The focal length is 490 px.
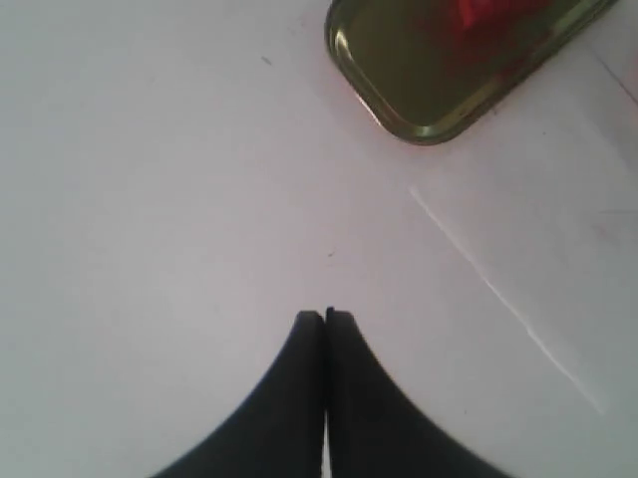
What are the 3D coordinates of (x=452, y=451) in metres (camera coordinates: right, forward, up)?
(0.017, 0.064, -0.031)

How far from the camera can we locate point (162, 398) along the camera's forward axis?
249 millimetres

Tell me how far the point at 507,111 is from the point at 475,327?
0.105 metres

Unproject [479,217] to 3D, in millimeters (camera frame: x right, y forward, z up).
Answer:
(78, 236, -1)

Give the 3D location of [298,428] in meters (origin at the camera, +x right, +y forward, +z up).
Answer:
(-0.003, 0.070, -0.030)

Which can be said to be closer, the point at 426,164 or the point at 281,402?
the point at 281,402

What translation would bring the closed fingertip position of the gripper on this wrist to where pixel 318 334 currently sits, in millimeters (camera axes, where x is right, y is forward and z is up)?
(-1, -19, 8)

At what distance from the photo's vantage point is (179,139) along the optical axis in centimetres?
24.5

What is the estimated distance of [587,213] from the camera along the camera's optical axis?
9.18 inches

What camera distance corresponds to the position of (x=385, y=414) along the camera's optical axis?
7.4 cm

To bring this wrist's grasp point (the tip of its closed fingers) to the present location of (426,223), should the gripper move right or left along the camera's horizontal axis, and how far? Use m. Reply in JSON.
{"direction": "right", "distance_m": 0.051}

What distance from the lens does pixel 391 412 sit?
0.075 meters

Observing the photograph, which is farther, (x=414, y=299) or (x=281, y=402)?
(x=414, y=299)

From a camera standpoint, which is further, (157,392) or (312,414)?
(157,392)

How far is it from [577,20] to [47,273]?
283 mm

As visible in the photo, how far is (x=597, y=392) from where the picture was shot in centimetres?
23.5

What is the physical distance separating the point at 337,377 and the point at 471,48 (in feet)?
0.640

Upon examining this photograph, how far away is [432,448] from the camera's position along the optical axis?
0.214 ft

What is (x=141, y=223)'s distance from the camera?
0.812 ft

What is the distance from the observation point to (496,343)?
0.779ft

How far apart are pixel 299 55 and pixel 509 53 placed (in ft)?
0.325

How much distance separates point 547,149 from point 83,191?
0.228 metres

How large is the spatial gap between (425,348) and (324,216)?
8.1 centimetres

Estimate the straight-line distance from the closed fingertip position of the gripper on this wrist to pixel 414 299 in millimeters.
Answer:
128

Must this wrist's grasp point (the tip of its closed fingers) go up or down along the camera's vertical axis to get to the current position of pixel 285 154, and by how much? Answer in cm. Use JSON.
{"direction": "up", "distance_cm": 6.2}
